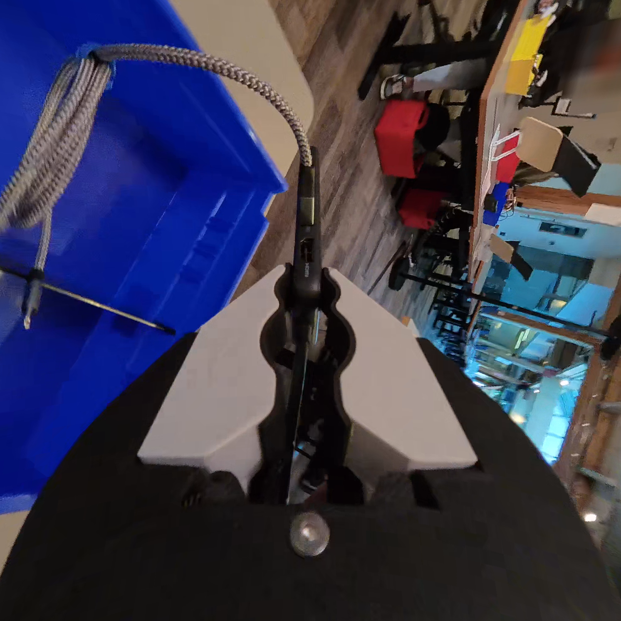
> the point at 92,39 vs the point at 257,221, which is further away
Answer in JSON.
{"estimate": "point at 257,221"}
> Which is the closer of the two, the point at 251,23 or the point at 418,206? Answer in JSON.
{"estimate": "point at 251,23"}
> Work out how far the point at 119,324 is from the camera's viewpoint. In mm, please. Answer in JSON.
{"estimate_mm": 271}
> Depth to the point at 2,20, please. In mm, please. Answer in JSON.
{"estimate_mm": 179}
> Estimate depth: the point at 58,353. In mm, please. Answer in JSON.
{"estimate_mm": 261}
